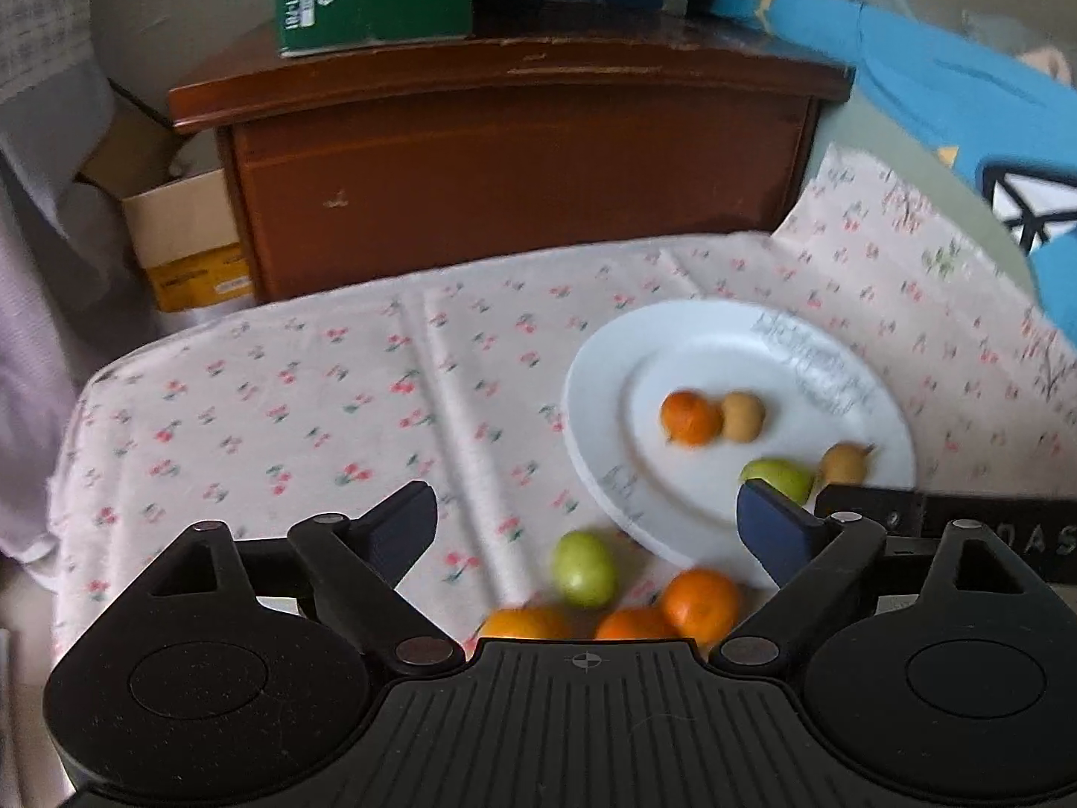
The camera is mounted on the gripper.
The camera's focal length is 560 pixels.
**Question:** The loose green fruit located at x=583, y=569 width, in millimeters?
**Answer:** Roughly 28 millimeters.

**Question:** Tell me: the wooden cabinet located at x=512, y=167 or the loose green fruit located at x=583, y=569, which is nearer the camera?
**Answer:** The loose green fruit.

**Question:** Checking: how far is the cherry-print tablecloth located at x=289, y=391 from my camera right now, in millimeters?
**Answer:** Estimated at 295 millimeters.

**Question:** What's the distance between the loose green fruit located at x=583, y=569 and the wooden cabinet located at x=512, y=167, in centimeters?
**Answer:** Straight line: 26.2 centimeters.

